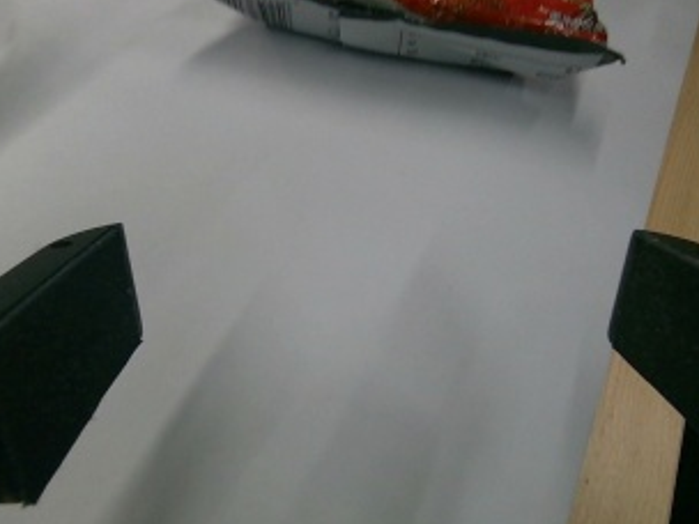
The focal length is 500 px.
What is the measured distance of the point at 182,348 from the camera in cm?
13.0

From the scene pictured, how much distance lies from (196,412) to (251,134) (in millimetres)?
96

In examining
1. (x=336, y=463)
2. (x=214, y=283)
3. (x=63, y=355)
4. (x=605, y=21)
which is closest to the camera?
(x=63, y=355)

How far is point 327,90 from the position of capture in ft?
0.621

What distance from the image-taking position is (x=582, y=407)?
0.134 m

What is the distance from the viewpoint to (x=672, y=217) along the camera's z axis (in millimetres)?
195

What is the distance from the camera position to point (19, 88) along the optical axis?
0.561 feet

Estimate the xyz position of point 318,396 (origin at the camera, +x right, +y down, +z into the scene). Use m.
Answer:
(-0.008, 0.034, 0.127)

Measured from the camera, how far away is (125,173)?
0.517 ft

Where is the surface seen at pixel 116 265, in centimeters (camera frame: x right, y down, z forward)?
(-4.0, 0.1, 8.5)

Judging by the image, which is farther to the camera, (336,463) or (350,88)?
(350,88)

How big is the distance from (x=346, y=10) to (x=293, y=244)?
0.092 m

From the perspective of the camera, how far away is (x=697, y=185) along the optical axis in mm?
208

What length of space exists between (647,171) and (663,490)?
0.113 meters

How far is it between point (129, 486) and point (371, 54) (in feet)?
0.573

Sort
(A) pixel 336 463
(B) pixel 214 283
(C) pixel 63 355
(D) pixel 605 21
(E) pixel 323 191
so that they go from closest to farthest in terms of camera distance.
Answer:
(C) pixel 63 355 → (A) pixel 336 463 → (B) pixel 214 283 → (E) pixel 323 191 → (D) pixel 605 21

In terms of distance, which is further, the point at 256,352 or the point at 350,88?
the point at 350,88

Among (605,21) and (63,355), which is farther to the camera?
(605,21)

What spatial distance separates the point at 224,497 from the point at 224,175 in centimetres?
9.6

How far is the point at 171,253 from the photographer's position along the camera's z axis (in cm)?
14.4

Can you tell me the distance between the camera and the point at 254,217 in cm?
15.5

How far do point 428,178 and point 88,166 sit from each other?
0.366 ft

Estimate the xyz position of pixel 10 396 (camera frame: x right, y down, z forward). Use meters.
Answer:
(-0.042, 0.016, 0.060)
